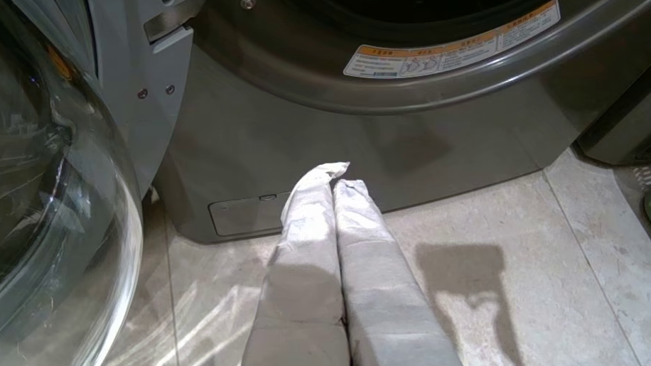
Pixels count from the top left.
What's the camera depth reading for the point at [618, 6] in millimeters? 512
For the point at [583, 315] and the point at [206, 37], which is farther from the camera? point at [583, 315]
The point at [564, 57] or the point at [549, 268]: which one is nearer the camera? point at [564, 57]
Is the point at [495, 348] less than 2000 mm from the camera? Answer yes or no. yes
